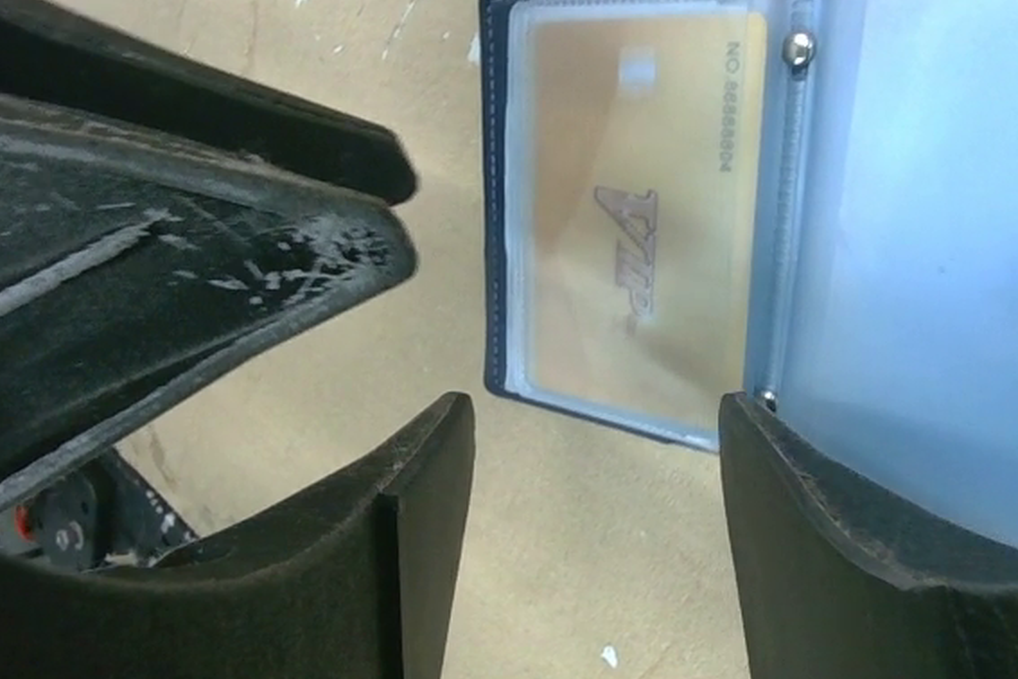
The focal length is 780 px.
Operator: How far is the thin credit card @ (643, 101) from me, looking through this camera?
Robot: 0.164 m
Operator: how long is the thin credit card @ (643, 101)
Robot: 0.086 m
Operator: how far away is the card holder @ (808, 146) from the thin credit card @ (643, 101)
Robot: 0.037 m
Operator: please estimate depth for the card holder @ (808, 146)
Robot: 0.148 m
